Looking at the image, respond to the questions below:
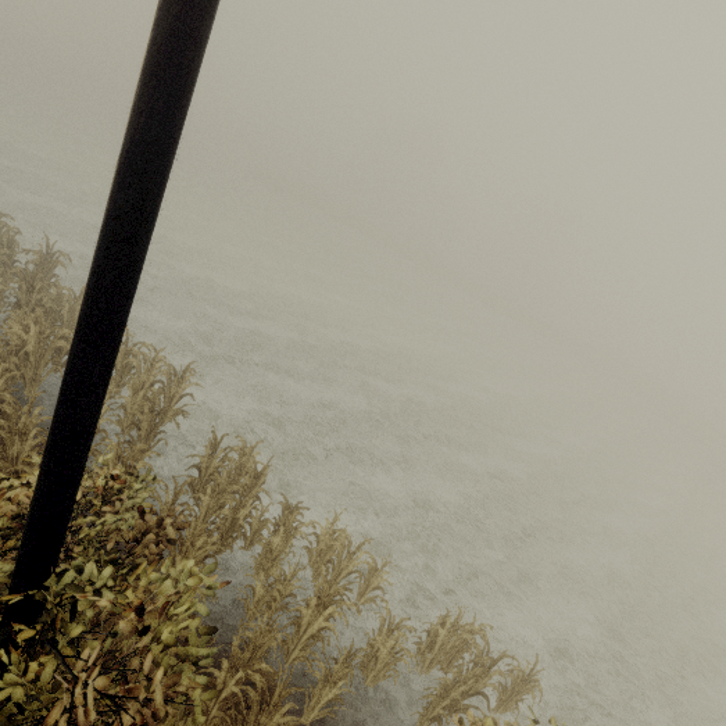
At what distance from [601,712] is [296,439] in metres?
10.0

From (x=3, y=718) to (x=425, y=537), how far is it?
33.1ft

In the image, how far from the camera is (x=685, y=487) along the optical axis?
26.6 meters

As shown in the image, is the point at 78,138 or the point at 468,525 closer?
the point at 468,525

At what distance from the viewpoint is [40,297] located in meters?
12.1

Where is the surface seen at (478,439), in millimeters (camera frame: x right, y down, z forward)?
(5121, 3403, 19057)

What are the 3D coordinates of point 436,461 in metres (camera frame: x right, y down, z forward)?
(2.70, 3.60, 15.72)

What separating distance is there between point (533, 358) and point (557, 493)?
2760 cm

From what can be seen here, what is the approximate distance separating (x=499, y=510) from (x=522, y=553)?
183 centimetres

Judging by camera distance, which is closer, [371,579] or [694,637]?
[371,579]

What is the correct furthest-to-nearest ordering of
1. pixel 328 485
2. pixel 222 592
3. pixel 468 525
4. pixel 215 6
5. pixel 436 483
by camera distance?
pixel 436 483
pixel 468 525
pixel 328 485
pixel 222 592
pixel 215 6

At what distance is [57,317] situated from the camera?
12.7 metres

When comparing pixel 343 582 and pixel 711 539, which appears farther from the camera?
pixel 711 539

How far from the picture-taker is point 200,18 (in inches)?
92.1

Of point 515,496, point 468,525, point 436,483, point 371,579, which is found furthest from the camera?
point 515,496

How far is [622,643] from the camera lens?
1112cm

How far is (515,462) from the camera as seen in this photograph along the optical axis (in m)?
18.6

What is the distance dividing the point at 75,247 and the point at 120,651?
18.7m

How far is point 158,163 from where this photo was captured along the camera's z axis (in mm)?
2551

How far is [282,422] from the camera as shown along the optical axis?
1384cm
